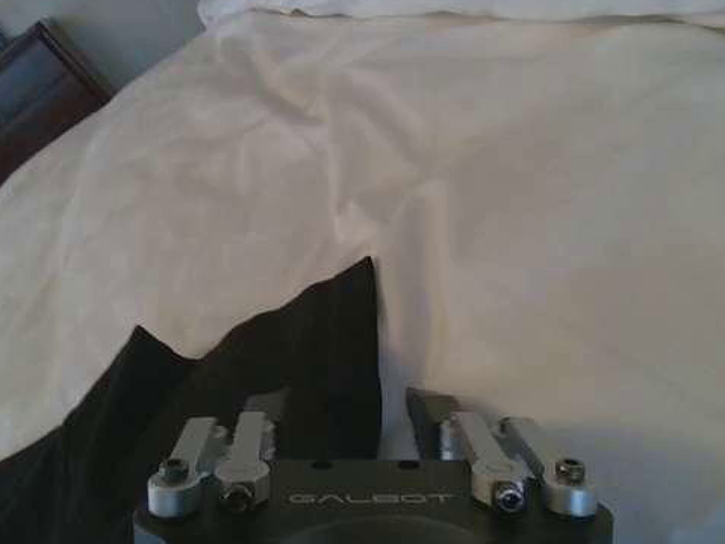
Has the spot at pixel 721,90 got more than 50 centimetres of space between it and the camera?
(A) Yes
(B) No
B
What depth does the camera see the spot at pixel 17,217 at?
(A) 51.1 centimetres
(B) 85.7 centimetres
B
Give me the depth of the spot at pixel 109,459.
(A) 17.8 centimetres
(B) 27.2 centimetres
B
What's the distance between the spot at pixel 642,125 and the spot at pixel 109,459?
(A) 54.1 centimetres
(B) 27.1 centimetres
B
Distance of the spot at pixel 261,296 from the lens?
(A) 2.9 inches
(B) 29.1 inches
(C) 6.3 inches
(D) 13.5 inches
D
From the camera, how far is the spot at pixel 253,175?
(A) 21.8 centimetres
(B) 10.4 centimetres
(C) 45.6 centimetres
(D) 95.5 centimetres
C
